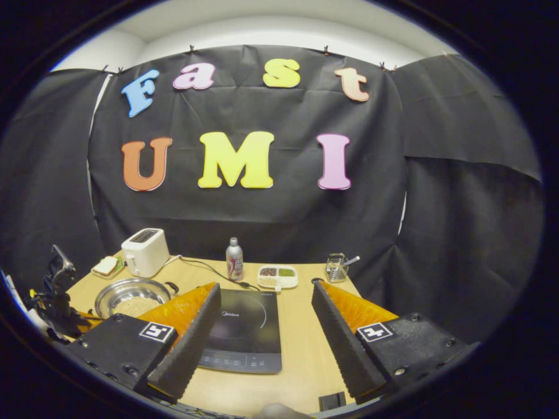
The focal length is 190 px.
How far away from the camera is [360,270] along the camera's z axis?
960 mm

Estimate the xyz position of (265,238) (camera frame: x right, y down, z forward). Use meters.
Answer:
(-0.068, 0.163, 0.907)

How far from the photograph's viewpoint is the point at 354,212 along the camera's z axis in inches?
35.18

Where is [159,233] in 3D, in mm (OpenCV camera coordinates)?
(-536, 118, 714)

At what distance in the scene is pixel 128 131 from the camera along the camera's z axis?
2.379 feet

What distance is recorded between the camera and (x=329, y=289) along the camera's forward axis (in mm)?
128

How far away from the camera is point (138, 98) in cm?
69.0

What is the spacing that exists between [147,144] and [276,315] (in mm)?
1055

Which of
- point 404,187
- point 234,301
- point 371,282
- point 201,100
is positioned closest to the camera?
point 234,301

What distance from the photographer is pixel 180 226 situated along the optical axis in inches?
33.89

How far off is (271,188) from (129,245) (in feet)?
2.23

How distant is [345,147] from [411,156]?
0.38 metres

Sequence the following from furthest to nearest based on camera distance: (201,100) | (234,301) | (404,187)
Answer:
(404,187) → (201,100) → (234,301)

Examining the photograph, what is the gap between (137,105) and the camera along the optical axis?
2.296 feet

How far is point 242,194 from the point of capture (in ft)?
2.81

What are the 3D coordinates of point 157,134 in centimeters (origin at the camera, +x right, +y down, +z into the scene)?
(-62.6, -45.4, 75.8)

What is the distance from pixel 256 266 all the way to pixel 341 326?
0.77m

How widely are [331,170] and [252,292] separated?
673 mm

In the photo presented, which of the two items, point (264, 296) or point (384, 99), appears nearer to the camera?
point (264, 296)

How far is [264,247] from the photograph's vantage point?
0.92 metres

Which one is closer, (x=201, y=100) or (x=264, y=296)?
(x=264, y=296)

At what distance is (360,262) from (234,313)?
0.77 m

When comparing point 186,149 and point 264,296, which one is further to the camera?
point 186,149
